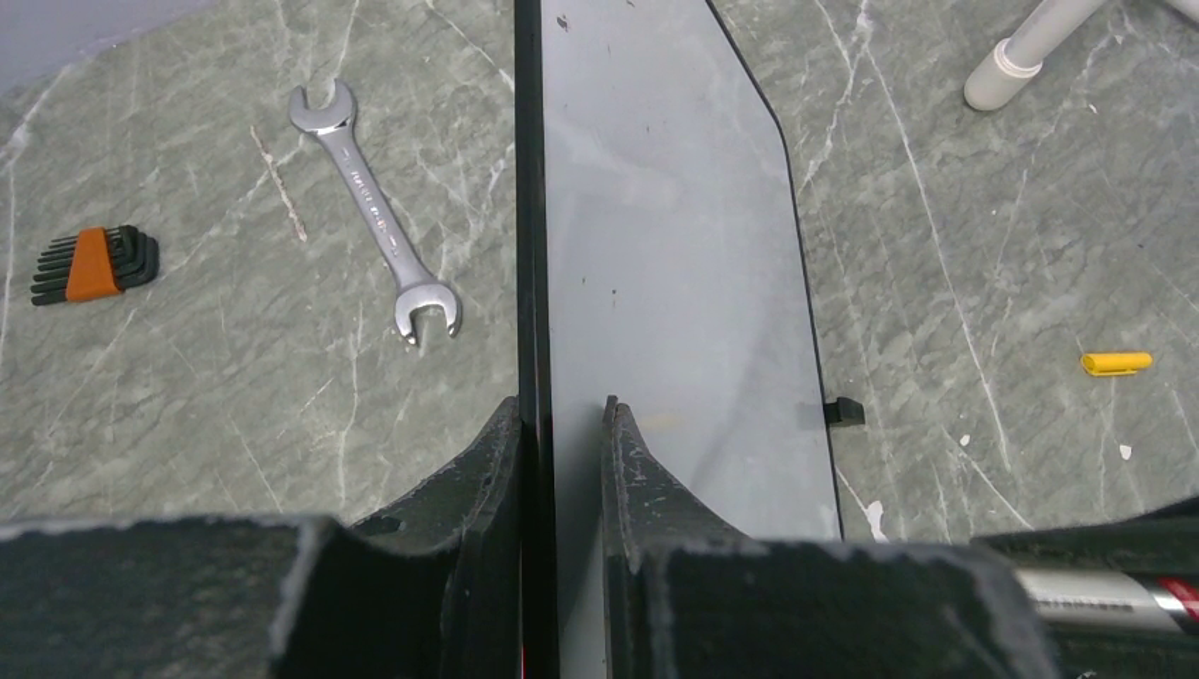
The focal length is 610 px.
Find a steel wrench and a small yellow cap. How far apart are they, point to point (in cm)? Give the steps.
Steel wrench: pixel (375, 212), depth ≈ 42.5 cm
Small yellow cap: pixel (1116, 364), depth ≈ 40.3 cm
Offset in the image plane ≈ 51.3 cm
Depth offset = 42.5 − 40.3 = 2.2 cm
Straight-line distance = √(offset in the image plane² + depth offset²) = √(51.3² + 2.2²) = 51.3 cm
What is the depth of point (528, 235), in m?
0.136
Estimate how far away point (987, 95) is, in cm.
44.2
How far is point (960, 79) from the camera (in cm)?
47.0
